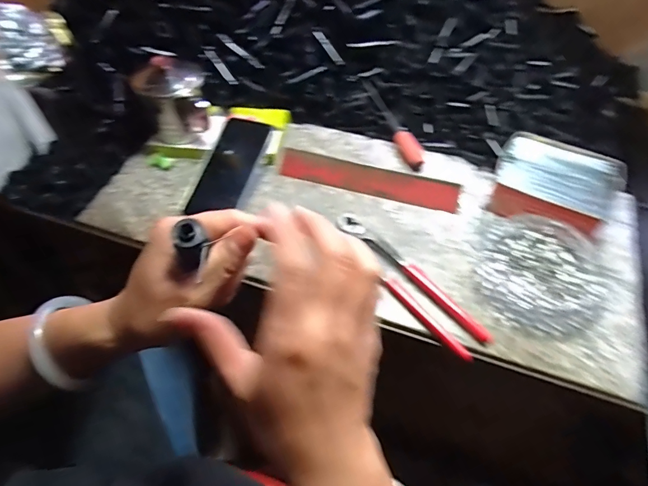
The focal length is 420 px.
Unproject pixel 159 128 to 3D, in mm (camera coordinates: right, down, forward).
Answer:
(-223, -155, 565)

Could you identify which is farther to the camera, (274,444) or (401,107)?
(401,107)

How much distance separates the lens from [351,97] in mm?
606

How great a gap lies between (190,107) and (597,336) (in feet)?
1.729

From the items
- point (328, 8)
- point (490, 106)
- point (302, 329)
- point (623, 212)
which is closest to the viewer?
point (302, 329)

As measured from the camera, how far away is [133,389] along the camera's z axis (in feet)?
1.869

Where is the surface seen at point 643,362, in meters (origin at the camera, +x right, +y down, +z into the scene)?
(0.304, 0.113, 0.396)

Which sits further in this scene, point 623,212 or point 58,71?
point 58,71

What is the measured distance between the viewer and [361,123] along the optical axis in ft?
1.950

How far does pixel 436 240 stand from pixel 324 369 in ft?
1.040

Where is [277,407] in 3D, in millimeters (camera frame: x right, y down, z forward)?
(-23, 82, 211)

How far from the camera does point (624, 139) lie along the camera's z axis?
563mm

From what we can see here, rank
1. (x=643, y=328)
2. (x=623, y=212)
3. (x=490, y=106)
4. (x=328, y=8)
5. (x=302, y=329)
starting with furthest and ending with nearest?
(x=328, y=8)
(x=490, y=106)
(x=623, y=212)
(x=643, y=328)
(x=302, y=329)

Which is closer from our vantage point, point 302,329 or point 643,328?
point 302,329

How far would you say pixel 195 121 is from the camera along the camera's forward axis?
0.554m

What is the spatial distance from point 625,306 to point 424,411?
24.18 inches

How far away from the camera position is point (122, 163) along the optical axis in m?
0.584

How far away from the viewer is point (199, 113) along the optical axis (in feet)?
1.770

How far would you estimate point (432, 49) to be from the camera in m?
0.596

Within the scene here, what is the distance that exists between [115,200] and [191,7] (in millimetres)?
317

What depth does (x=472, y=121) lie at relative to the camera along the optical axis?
1.822 feet

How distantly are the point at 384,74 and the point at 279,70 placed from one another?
15.6 cm

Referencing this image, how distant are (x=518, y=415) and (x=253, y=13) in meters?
0.905
